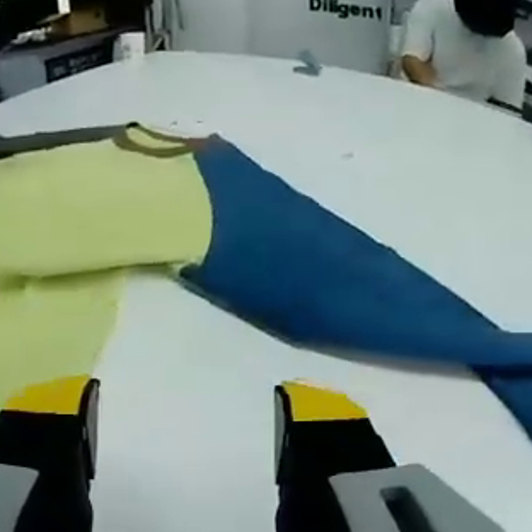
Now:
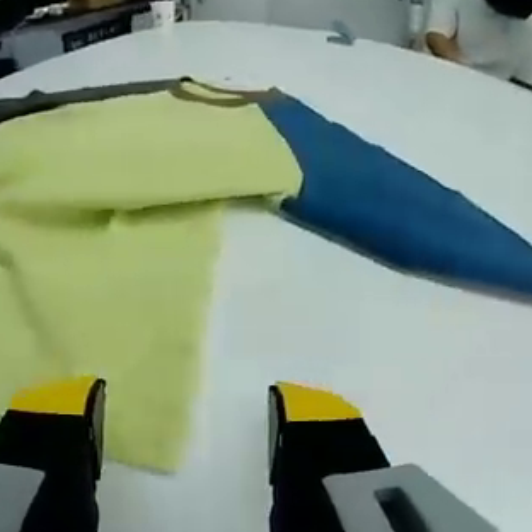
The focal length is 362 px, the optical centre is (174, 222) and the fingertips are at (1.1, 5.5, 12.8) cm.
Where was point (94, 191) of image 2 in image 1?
[19, 254]
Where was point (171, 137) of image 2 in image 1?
[102, 192]
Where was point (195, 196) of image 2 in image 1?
[101, 264]
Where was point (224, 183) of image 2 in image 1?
[133, 248]
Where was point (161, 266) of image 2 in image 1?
[59, 335]
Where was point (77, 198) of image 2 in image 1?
[2, 261]
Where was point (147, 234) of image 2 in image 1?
[55, 301]
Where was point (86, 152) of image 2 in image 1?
[21, 209]
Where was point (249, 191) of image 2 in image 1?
[154, 258]
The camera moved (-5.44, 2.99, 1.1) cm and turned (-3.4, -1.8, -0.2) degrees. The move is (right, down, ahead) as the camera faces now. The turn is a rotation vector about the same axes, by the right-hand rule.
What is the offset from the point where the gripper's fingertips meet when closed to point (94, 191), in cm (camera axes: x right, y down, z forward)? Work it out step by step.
Match in image 1: (19, 254)
Lens distortion: too large to triangulate
Estimated depth ≈ 25.6 cm
Right of the camera = (x - centre x) * depth / focal length = (94 - 174) * 25.6 / 362 = -5.7 cm
Down from the camera = (y - centre y) * depth / focal length = (191 - 222) * 25.6 / 362 = -2.2 cm
From the fingertips = (right, down, depth) - fingertips = (-5.7, -2.2, 25.6) - (1.1, 5.5, 12.8) = (-6.8, -7.7, 12.8) cm
Is that point where the fingertips would close? no
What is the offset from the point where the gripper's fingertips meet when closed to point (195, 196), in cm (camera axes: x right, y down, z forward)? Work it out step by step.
Match in image 1: (101, 264)
Lens distortion: small
Corrected for the turn = (101, 264) rotated by (3.4, 1.8, 0.2) degrees = (113, 242)
Parallax in x = 113 - 195 = -82 px
Pixels from centre = 113 - 174 = -61 px
Depth = (focal length * move right - pixels from centre * move ahead) / parallax = (362 * (-5.44) - (-61) * 1.1) / (-82) = (-1969.28 - (-67.1)) / (-82) = -1902.18 / (-82) = 23.2 cm
Right of the camera = (x - centre x) * depth / focal length = (195 - 174) * 23.2 / 362 = 1.3 cm
Down from the camera = (y - centre y) * depth / focal length = (196 - 222) * 23.2 / 362 = -1.7 cm
From the fingertips = (right, down, depth) - fingertips = (1.3, -1.7, 23.2) - (1.1, 5.5, 12.8) = (0.2, -7.2, 10.4) cm
Is that point where the fingertips would close? no
